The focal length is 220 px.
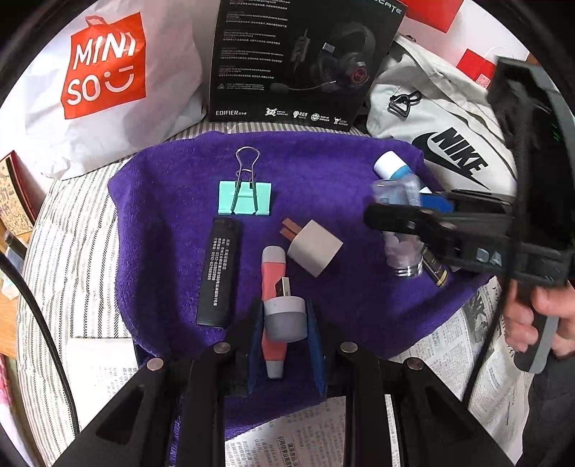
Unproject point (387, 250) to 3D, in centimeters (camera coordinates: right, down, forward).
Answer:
(8.2, 0.1, 16.1)

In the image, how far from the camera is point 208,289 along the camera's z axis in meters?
0.132

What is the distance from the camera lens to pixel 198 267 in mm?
148

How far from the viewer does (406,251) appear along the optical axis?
0.151 m

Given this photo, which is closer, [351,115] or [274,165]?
[274,165]

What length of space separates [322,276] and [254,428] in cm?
12.0

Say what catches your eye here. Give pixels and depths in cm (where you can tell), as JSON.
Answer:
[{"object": "white Miniso bag", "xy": [100, 72]}, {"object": "white charger cube", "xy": [314, 247], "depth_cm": 14.4}, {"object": "mint binder clip", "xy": [244, 198], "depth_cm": 17.0}, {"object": "black headset box", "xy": [298, 60], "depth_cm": 18.6}, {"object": "purple towel", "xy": [323, 172], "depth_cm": 22.3}, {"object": "grey Nike bag", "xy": [449, 119], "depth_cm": 21.1}]

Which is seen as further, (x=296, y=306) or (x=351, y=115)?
(x=351, y=115)

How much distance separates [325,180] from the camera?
0.217 meters

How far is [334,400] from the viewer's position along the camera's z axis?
12.5cm

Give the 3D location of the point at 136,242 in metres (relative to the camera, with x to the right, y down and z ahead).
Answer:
(-0.094, -0.004, 0.118)

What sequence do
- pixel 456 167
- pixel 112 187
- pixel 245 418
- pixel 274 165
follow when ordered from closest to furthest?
pixel 245 418 → pixel 112 187 → pixel 274 165 → pixel 456 167

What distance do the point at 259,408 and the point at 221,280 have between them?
8.8 centimetres

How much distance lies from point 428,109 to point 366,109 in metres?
0.104

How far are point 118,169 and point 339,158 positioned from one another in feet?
0.824

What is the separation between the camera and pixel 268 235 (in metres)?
0.172

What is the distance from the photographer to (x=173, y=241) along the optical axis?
0.495 feet

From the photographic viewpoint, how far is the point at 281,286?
125 millimetres
